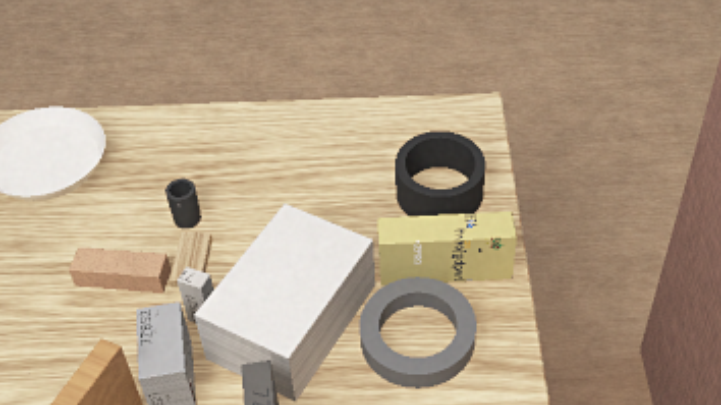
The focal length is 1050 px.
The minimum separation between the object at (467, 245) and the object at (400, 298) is 0.3 inches.
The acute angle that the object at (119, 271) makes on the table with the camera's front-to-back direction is 79°.
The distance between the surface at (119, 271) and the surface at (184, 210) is 3.7 inches.
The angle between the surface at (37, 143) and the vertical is 90°.
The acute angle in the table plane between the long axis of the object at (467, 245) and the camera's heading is 89°.
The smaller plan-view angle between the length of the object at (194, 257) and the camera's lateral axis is 86°.
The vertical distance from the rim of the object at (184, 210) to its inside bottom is 1.8 inches.
